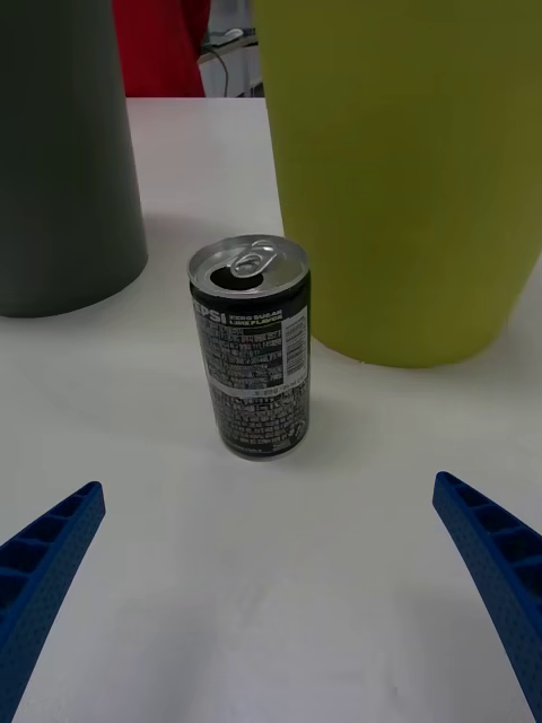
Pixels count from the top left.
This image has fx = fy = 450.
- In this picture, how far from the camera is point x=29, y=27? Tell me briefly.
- From where the picture was taken, point x=29, y=27 is about 9.5 in away.
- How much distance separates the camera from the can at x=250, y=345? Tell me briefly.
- From where the picture was taken, the can at x=250, y=345 is about 7.2 in away.
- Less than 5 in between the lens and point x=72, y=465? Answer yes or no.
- No.
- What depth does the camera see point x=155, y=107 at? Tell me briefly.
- In camera coordinates, point x=155, y=107 has a depth of 34.1 in.
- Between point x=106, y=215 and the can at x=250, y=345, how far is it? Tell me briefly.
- The estimated distance from point x=106, y=215 to the can at x=250, y=345 is 8.5 in.
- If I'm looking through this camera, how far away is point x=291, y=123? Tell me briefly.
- Point x=291, y=123 lies at roughly 8.5 in from the camera.
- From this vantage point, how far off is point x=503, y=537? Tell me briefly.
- From the lens, point x=503, y=537 is about 4.3 in away.
